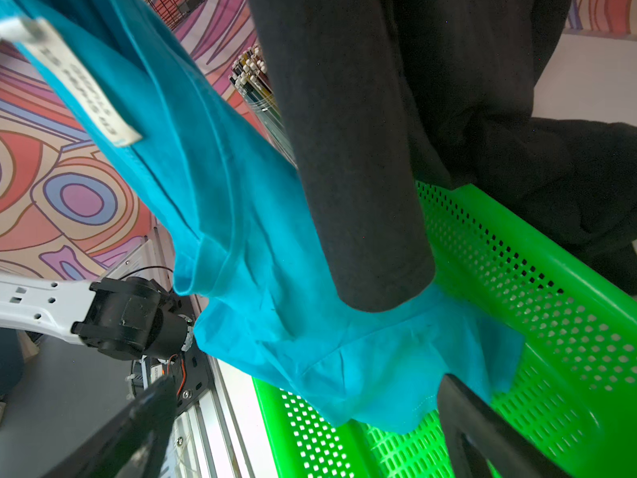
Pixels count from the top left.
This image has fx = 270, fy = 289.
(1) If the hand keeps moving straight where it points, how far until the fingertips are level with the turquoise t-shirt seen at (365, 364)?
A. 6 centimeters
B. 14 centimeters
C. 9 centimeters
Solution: A
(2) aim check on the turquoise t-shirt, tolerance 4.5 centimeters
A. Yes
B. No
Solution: B
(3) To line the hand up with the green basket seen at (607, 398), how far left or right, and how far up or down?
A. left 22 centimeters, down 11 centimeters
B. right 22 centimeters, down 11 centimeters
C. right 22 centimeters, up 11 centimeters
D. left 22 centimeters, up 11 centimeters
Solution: B
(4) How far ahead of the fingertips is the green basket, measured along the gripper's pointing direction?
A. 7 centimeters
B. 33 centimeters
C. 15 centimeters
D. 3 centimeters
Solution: A
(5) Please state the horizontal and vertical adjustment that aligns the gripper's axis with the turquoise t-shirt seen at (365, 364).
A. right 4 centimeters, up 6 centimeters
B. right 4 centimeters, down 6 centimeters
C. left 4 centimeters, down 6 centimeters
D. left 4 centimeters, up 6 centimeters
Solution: B
